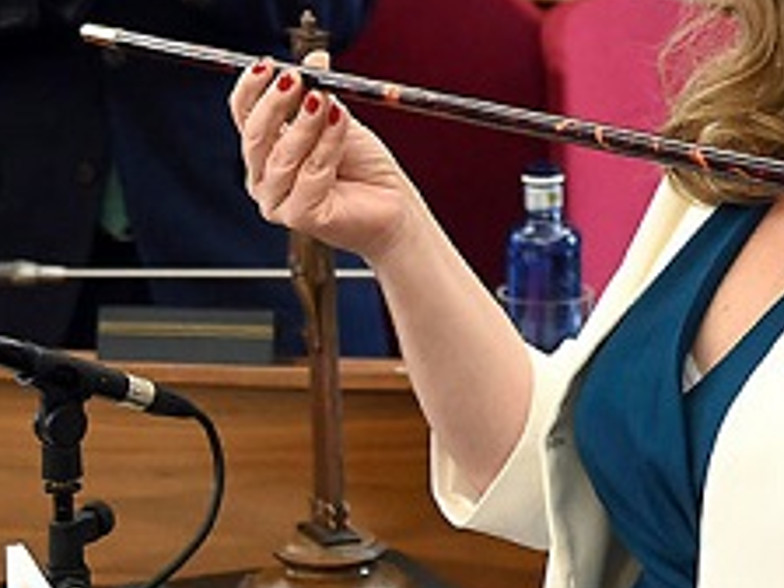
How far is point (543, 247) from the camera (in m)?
2.660
